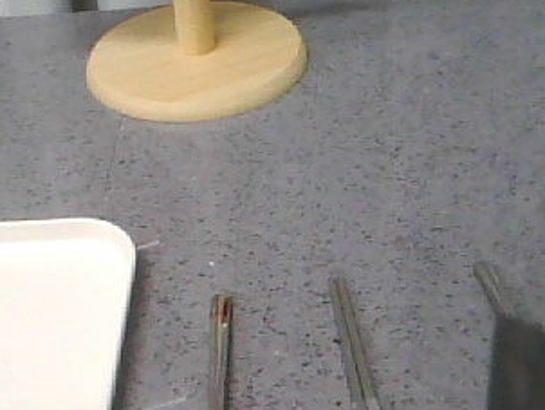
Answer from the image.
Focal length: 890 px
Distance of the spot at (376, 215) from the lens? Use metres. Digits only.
0.461
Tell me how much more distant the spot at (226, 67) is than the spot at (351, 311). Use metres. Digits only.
0.166
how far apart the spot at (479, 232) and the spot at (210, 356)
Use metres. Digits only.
0.151
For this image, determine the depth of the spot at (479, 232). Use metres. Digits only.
0.447
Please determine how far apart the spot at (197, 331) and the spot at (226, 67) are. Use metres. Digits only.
0.221
